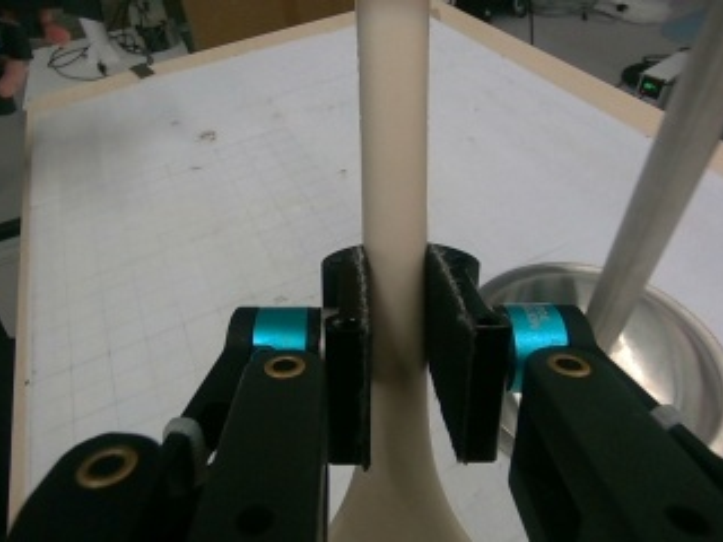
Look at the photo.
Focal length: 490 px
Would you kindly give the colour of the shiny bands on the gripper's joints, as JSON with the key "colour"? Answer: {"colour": "blue"}
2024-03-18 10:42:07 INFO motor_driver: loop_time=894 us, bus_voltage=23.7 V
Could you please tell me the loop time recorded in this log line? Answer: The recorded loop time is 894 us.
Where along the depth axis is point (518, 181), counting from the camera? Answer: 39.4 cm
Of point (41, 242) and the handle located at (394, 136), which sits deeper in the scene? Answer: Point (41, 242)
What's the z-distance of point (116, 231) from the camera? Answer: 38.8 cm
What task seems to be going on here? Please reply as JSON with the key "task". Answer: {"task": "gripping a pale, long-handled object"}
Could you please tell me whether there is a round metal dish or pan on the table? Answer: Yes, there is a round, shiny metal dish or pan on the right side of the table.
